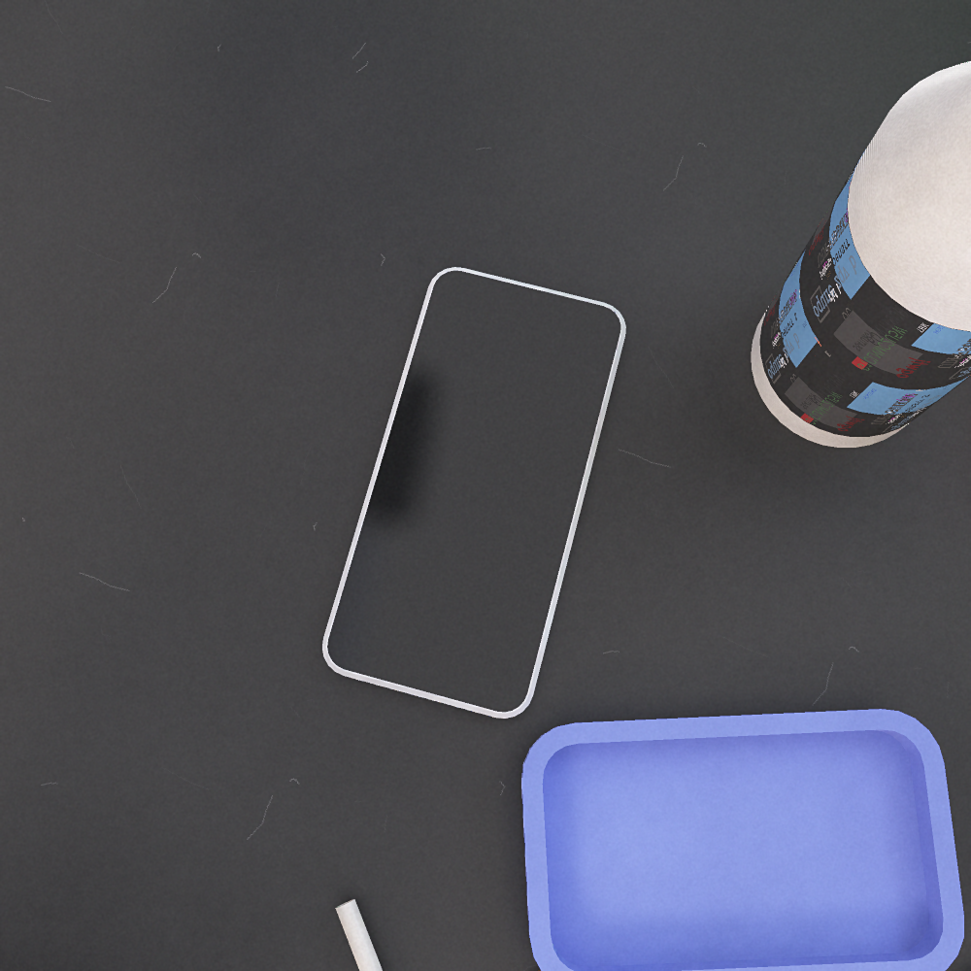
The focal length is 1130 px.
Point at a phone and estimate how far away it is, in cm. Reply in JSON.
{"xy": [476, 493], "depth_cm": 39.3}
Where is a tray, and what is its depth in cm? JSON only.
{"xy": [741, 845], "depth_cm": 36.9}
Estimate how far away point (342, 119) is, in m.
0.434
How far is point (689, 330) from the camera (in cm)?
41.4
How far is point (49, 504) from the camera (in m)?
0.403
